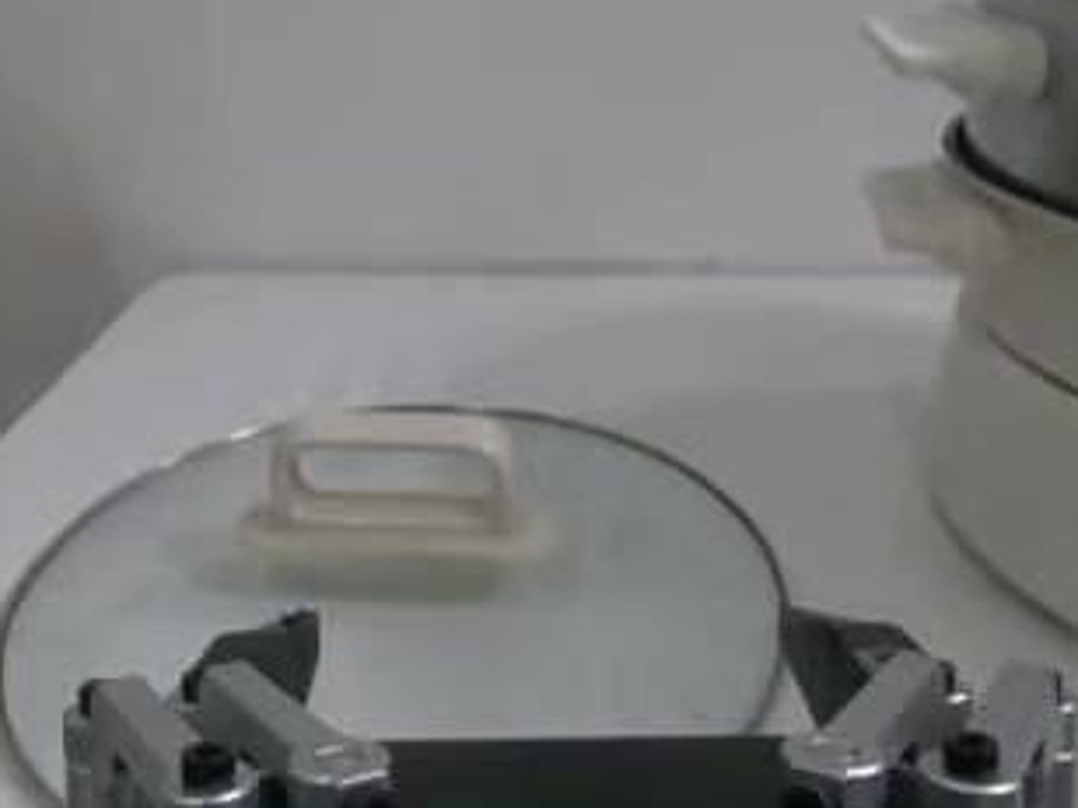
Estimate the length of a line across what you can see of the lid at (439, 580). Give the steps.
True size: about 28.5 cm
Edges: (5, 619), (769, 552)
Size in the image = sqrt((769 - 5)^2 + (619 - 552)^2) = 767 px
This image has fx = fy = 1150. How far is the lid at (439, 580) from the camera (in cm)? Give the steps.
Depth = focal length * true size / size in the image = 1150 * 28.5 / 767 = 42.7 cm
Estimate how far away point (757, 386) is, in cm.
58.3
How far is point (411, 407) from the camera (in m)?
0.569
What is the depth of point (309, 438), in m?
0.405
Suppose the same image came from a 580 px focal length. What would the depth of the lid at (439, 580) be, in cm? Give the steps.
Depth = focal length * true size / size in the image = 580 * 28.5 / 767 = 21.6 cm
